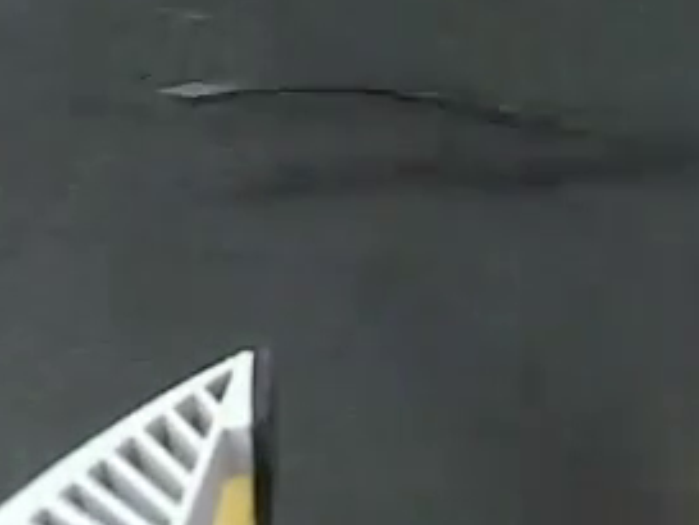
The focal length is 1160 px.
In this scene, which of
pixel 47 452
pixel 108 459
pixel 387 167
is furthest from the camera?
pixel 387 167

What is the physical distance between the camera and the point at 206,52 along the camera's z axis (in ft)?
0.845

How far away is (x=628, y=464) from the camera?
0.233 metres

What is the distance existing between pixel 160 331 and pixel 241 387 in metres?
0.120

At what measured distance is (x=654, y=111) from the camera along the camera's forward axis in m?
0.259

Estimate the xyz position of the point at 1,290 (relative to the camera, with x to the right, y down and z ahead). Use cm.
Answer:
(-7.1, 0.6, 23.6)

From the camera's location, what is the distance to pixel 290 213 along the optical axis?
9.66 inches

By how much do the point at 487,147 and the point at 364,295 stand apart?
0.144 ft

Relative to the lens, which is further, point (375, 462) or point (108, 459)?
point (375, 462)

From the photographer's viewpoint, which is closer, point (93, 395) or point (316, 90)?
point (93, 395)

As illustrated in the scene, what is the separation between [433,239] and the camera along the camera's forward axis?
246 millimetres

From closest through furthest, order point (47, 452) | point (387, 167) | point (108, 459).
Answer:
point (108, 459)
point (47, 452)
point (387, 167)

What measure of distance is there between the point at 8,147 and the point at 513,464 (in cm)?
12.4

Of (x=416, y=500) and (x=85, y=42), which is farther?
(x=85, y=42)

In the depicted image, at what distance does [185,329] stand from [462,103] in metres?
0.079

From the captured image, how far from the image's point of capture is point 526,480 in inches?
9.07

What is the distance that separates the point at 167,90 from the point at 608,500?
4.92 inches

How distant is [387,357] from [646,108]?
8.2 cm

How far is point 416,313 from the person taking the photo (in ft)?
0.787

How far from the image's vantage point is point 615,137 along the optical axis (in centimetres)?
25.6

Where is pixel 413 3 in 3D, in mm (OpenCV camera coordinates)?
(15, -59, 265)

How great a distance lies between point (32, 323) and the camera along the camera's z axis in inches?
9.23

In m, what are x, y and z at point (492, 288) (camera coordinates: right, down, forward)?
(0.030, 0.005, 0.243)
